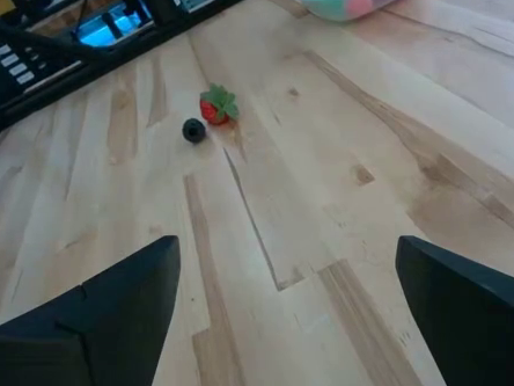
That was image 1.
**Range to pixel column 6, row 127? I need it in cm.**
The z-distance from the camera to pixel column 6, row 127 is 67.2 cm.

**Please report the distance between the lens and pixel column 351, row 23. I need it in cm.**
Seen from the camera, pixel column 351, row 23 lies at a depth of 42.5 cm.

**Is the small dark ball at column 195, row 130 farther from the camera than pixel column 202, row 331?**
Yes.

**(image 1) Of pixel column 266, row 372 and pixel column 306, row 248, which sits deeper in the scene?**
Of pixel column 266, row 372 and pixel column 306, row 248, the more remote from the camera is pixel column 306, row 248.

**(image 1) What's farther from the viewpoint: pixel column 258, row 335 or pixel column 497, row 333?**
Of pixel column 258, row 335 and pixel column 497, row 333, the one sitting further away is pixel column 258, row 335.

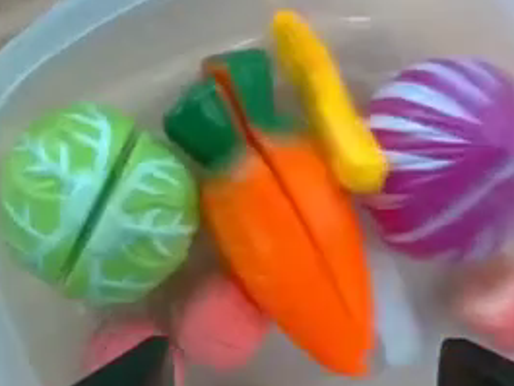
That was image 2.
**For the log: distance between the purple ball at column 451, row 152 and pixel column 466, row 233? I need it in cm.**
Going straight from the purple ball at column 451, row 152 to pixel column 466, row 233 covers 2.3 cm.

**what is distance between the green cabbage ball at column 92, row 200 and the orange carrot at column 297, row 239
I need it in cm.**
As the crow flies, the green cabbage ball at column 92, row 200 to the orange carrot at column 297, row 239 is 5.1 cm.

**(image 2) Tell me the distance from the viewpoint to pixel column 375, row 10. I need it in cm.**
Along the camera's viewing axis, pixel column 375, row 10 is 21.0 cm out.

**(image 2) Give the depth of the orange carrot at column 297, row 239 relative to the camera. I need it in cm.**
From the lens, the orange carrot at column 297, row 239 is about 15.9 cm away.

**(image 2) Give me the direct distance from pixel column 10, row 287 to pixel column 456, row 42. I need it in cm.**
distance from pixel column 10, row 287 to pixel column 456, row 42 is roughly 16.5 cm

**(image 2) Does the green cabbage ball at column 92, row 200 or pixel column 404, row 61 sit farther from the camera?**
Between pixel column 404, row 61 and the green cabbage ball at column 92, row 200, the one that lies farther from the camera is pixel column 404, row 61.

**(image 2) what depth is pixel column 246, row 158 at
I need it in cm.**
The range from the camera to pixel column 246, row 158 is 16.1 cm.

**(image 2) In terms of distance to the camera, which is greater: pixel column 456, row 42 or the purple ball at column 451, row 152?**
Of pixel column 456, row 42 and the purple ball at column 451, row 152, the one sitting further away is pixel column 456, row 42.

